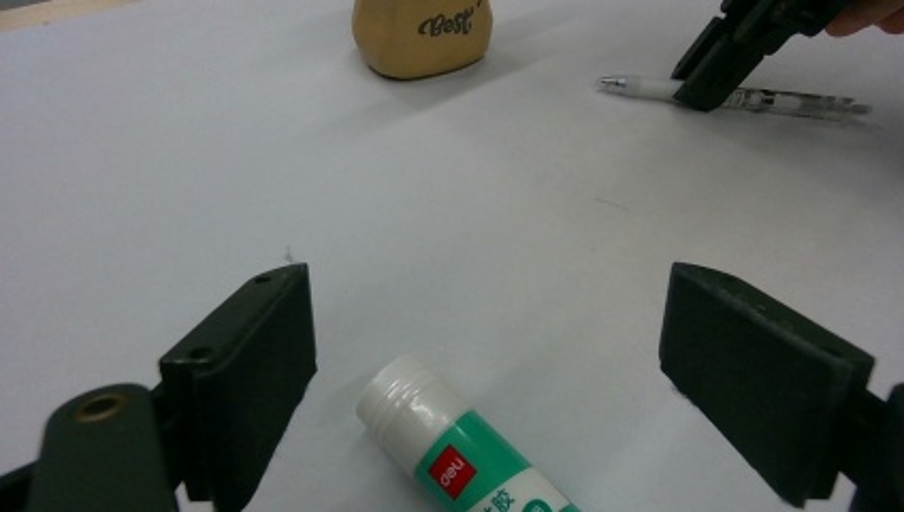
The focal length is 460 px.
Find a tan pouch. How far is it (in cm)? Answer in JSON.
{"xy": [423, 37], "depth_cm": 25.5}
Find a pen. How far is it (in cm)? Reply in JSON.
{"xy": [755, 101], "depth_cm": 26.2}
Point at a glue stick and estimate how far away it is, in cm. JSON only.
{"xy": [438, 438], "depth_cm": 12.4}
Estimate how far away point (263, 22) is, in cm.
32.2
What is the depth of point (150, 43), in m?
0.300
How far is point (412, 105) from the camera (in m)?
0.263
